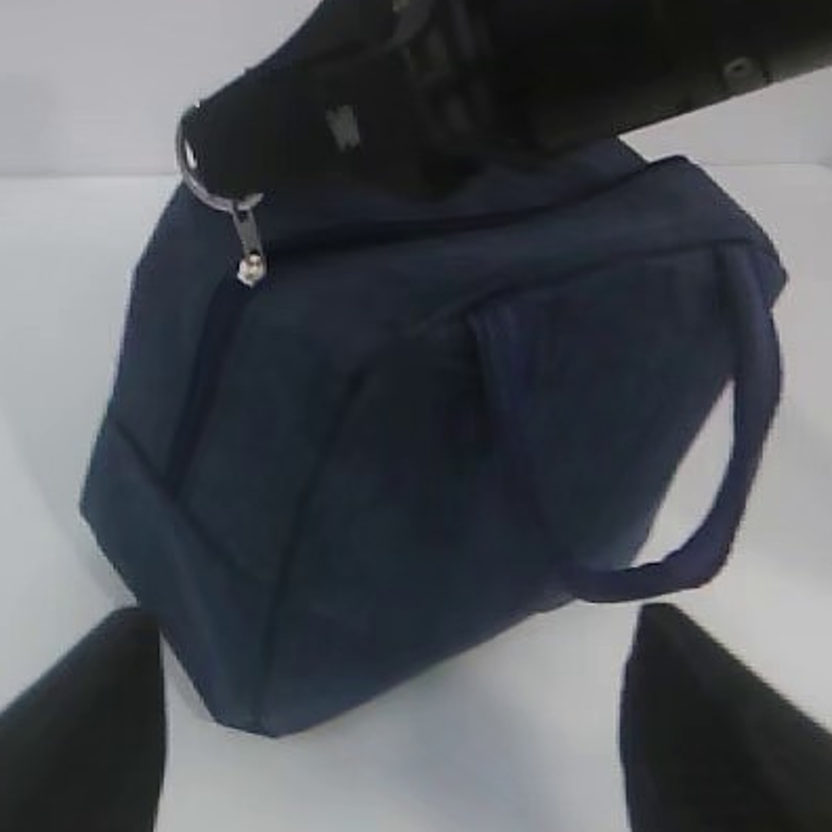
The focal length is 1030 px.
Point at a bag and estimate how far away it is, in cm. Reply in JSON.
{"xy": [372, 456], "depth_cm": 28.0}
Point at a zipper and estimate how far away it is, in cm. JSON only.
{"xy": [238, 288], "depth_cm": 27.4}
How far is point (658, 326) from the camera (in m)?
0.293
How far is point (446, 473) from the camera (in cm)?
29.1
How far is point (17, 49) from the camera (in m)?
0.521
